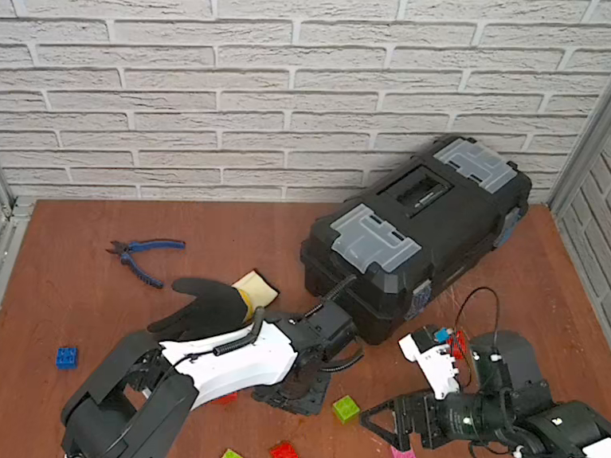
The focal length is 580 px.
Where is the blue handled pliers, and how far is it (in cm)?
(126, 252), 112.5 cm
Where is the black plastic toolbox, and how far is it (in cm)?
(369, 264), 90.5 cm
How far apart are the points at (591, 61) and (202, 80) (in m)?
0.69
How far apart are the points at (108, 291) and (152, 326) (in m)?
0.13
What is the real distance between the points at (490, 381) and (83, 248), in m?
0.81
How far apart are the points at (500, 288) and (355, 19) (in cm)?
56.5
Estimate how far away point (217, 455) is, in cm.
88.3
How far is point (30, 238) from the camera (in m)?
1.19
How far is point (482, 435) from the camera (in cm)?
67.3
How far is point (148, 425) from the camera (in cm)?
51.1
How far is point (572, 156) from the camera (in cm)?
116.2
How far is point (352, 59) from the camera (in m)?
1.02
